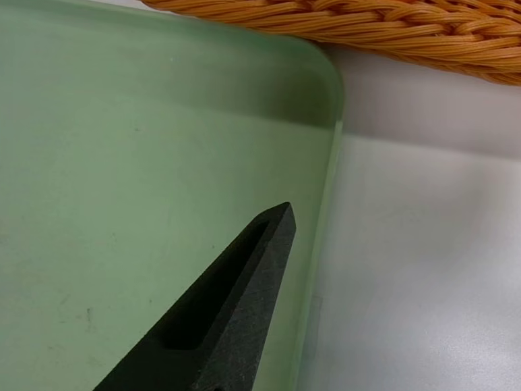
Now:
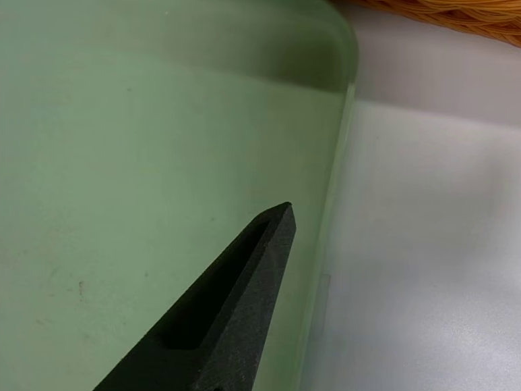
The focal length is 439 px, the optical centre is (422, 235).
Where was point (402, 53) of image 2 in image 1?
[386, 91]
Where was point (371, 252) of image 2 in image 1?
[360, 276]
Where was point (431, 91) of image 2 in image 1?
[414, 125]
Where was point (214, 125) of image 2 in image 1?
[213, 160]
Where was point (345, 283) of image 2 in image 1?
[336, 305]
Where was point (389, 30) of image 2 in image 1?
[374, 70]
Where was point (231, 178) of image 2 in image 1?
[229, 209]
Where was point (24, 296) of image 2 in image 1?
[36, 324]
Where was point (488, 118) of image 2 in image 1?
[467, 148]
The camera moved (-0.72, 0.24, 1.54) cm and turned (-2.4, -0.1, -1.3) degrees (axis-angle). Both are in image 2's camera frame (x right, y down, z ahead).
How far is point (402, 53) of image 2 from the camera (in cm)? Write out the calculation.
Same point in image 1: (386, 91)
Lens distortion: small
With the camera's turn undone = (386, 91) rotated by (2.4, 0.1, 1.3) degrees = (390, 70)
Shift in y = 70 - 53 = 17 px
Pixels from centre = 70 - 235 = -165 px
Depth = (focal length · move down - pixels from centre · move ahead) / shift = (439 · 0.24 - (-165) · 1.54) / 17 = (105.36 - (-254.1)) / 17 = 359.46 / 17 = 21.1 cm
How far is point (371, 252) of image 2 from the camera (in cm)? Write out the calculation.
Same point in image 1: (360, 276)
Lens distortion: small
With the camera's turn undone = (360, 276) rotated by (2.4, 0.1, 1.3) degrees = (360, 256)
Shift in x = 360 - 371 = -11 px
Pixels from centre = 360 - 422 = -62 px
Depth = (focal length · move right - pixels from centre · move ahead) / shift = (439 · (-0.72) - (-62) · 1.54) / (-11) = (-316.08 - (-95.48)) / (-11) = -220.6 / (-11) = 20.1 cm
